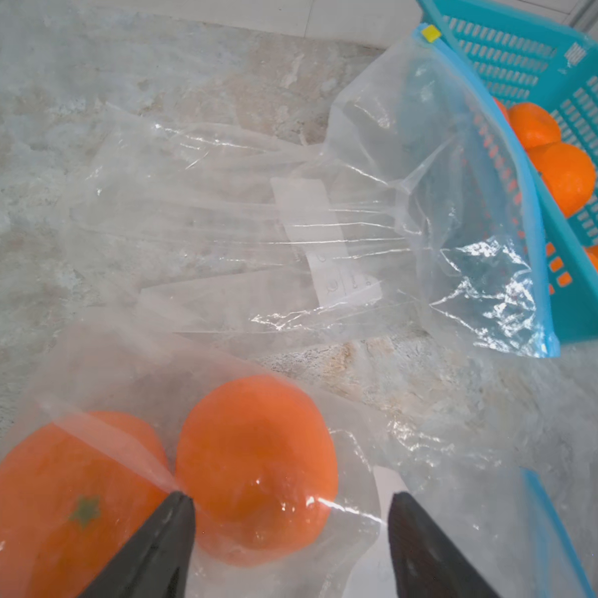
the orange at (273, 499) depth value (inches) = 6
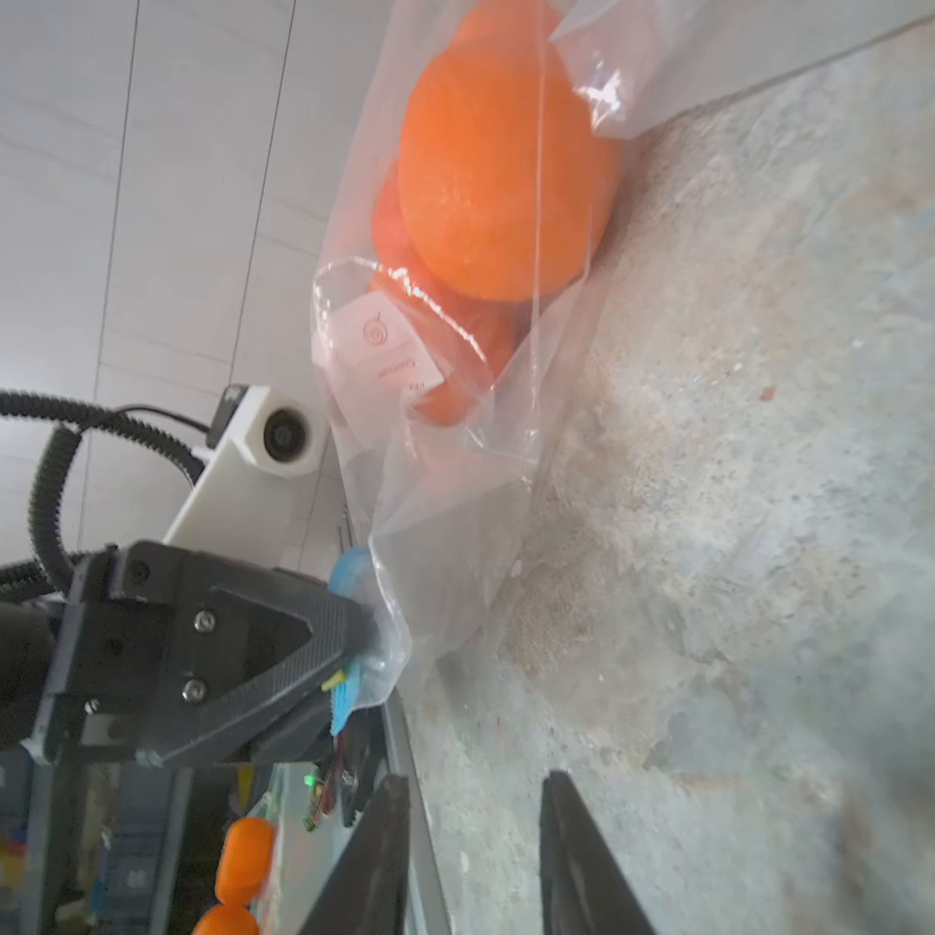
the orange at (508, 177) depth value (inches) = 7
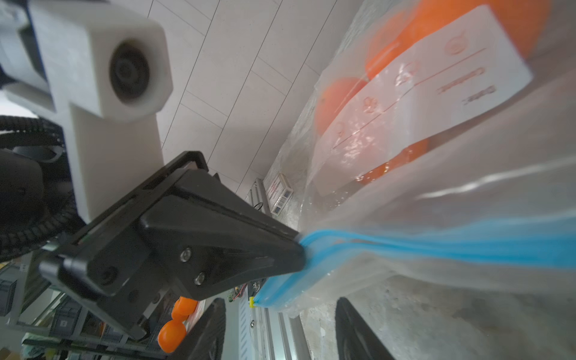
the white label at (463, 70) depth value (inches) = 5
